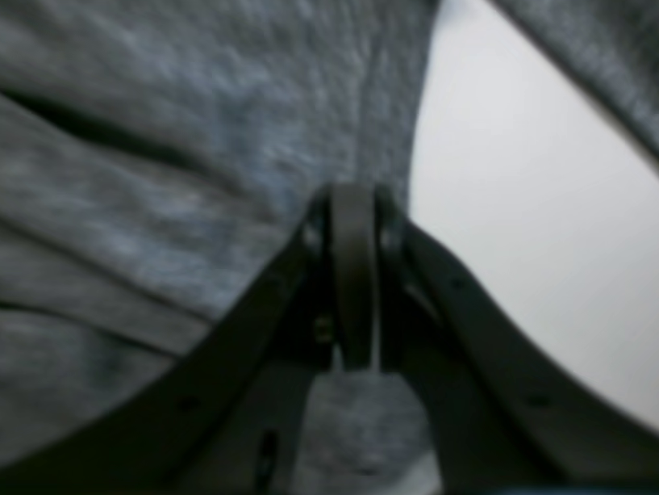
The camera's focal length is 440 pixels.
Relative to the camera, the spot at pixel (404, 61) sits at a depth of 143 mm.
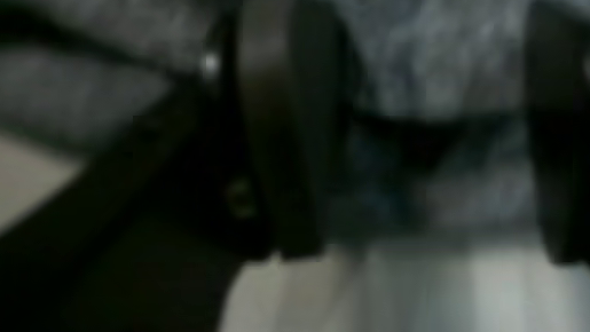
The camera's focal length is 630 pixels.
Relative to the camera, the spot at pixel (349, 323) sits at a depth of 144 mm.
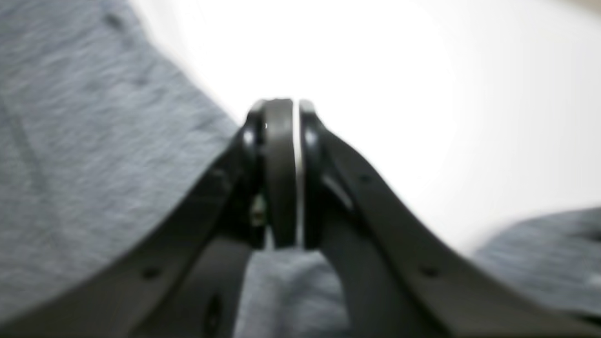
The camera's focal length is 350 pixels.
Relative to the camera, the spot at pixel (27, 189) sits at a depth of 222 mm.
